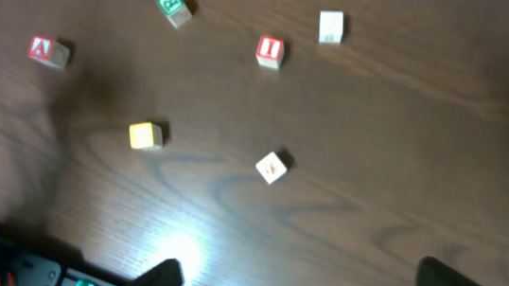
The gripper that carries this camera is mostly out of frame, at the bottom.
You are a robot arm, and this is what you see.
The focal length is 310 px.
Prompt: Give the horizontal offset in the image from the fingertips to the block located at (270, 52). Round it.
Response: 4 centimetres to the left

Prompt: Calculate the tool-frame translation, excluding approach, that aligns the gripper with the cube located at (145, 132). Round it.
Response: 20 centimetres to the left, 5 centimetres down

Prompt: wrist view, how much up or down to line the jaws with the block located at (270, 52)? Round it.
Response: 4 centimetres up

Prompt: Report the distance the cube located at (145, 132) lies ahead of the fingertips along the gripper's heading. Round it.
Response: 31 centimetres

